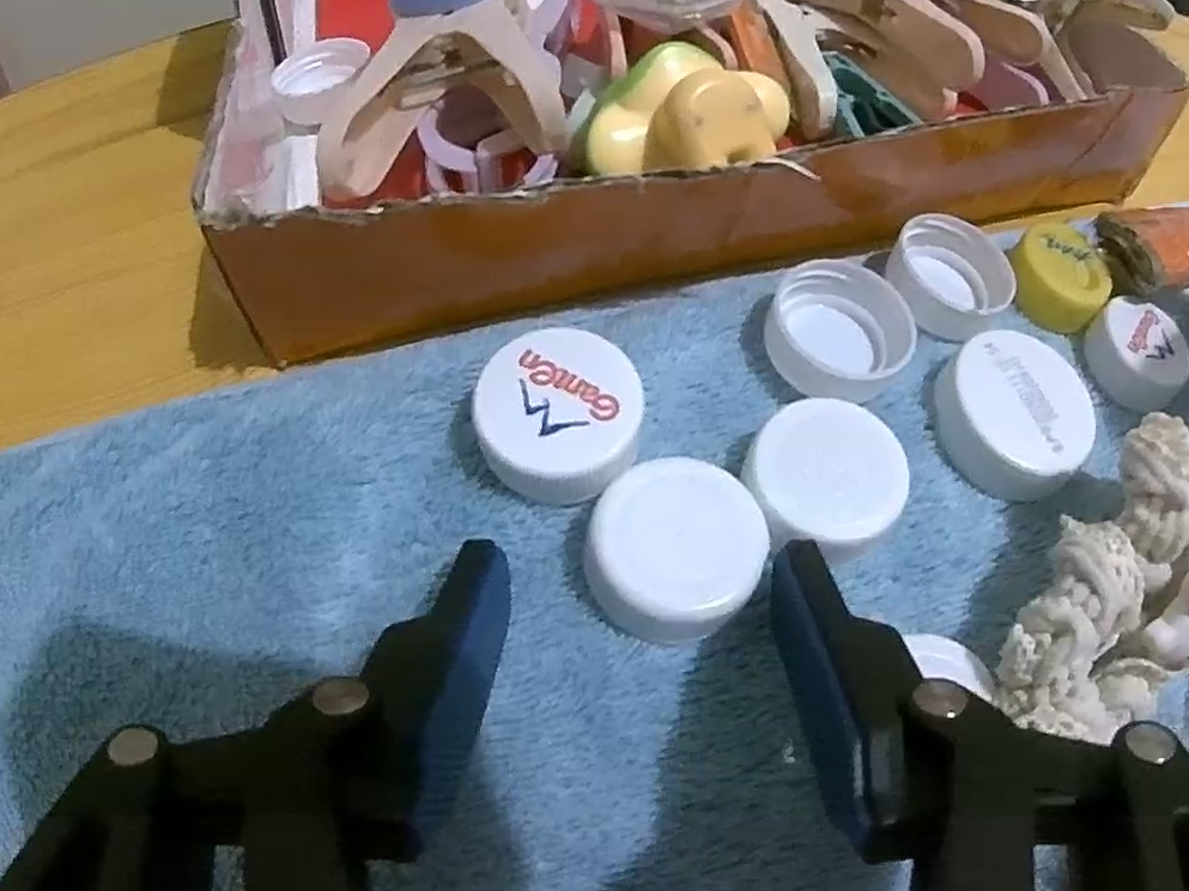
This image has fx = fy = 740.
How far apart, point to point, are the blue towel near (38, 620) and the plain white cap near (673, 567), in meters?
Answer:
0.128 meters
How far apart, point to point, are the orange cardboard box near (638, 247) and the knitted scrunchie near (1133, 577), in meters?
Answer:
0.115 meters
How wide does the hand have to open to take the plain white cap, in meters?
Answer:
0.030 meters
